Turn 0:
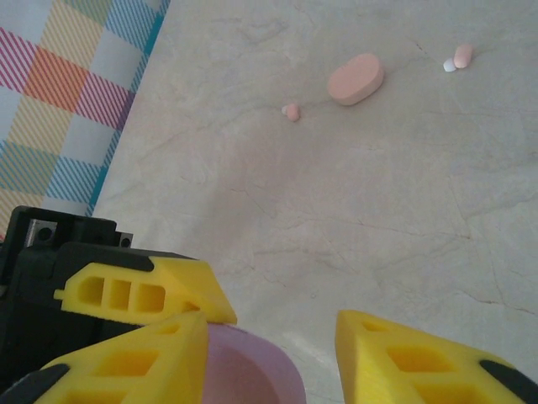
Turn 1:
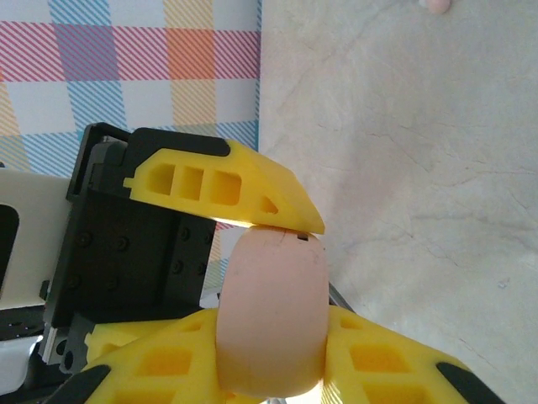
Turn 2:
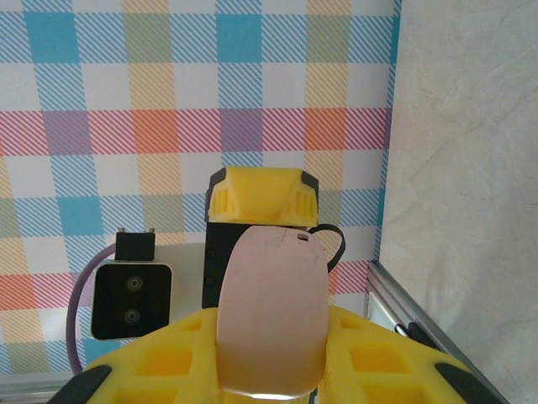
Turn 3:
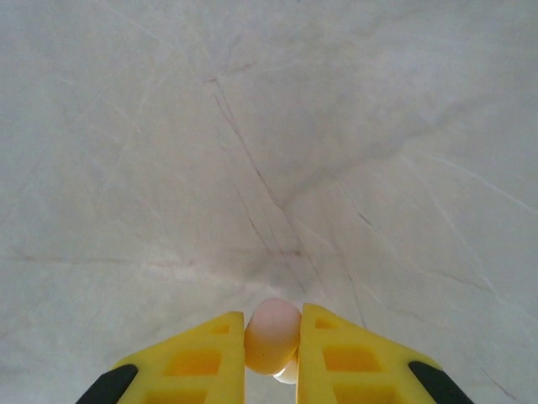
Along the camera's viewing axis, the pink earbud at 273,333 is 8 centimetres out.
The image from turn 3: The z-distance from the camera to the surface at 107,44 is 9 centimetres.
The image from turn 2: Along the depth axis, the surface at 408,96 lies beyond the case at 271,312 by 50 centimetres.
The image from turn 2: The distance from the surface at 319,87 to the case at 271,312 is 66 centimetres.
